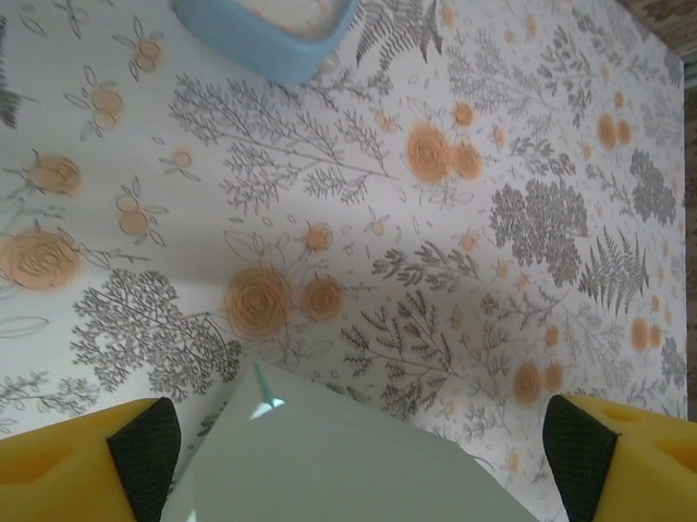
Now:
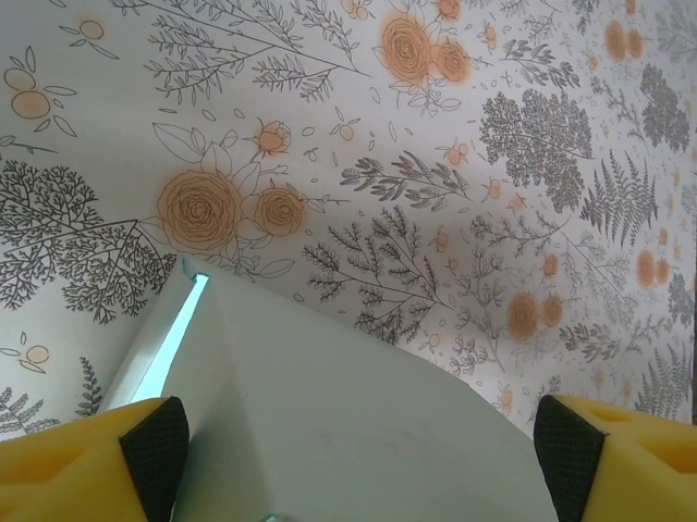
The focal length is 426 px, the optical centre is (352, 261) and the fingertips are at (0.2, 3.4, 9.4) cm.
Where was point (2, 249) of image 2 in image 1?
[105, 342]
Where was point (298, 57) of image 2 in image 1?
[340, 167]
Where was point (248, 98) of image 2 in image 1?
[299, 205]
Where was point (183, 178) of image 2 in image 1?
[245, 276]
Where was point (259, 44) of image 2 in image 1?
[309, 159]
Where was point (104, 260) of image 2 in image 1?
[181, 348]
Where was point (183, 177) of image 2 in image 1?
[245, 275]
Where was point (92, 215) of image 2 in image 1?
[174, 311]
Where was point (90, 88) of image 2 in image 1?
[178, 206]
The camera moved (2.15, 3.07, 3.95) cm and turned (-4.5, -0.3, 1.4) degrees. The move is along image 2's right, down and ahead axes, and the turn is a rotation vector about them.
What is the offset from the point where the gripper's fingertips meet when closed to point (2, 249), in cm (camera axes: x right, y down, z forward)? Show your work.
Same point in image 1: (105, 342)
Lens distortion: small
With the camera's turn undone = (105, 342) rotated by (4.5, 0.3, -1.4) degrees = (113, 313)
Disparity in x = 113 - 2 = 111 px
Pixels from centre = 113 - 352 = -239 px
Depth = (focal length * move right - pixels from centre * move ahead) / disparity = (426 * 2.15 - (-239) * 3.95) / 111 = (915.9 - (-944.05)) / 111 = 1859.95 / 111 = 16.8 cm
Right of the camera ~ -14.0 cm
Down from the camera ~ -0.5 cm
Offset = (right, down, depth) - fingertips = (-14.0, -0.5, 16.8) - (0.2, 3.4, 9.4) = (-14.2, -3.9, 7.4) cm
Between the fingers? no
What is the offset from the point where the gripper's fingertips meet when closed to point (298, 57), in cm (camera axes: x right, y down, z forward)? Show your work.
Same point in image 1: (340, 167)
Lens distortion: small
With the camera's turn undone = (340, 167) rotated by (4.5, 0.3, -1.4) degrees = (339, 132)
Disparity in y = 132 - 57 = 75 px
Pixels from centre = 132 - 261 = -129 px
Depth = (focal length * move down - pixels from centre * move ahead) / disparity = (426 * 3.07 - (-129) * 3.95) / 75 = (1307.82 - (-509.55)) / 75 = 1817.37 / 75 = 24.2 cm
Right of the camera ~ -3.1 cm
Down from the camera ~ -11.8 cm
Offset = (right, down, depth) - fingertips = (-3.1, -11.8, 24.2) - (0.2, 3.4, 9.4) = (-3.3, -15.2, 14.8) cm
Between the fingers? no
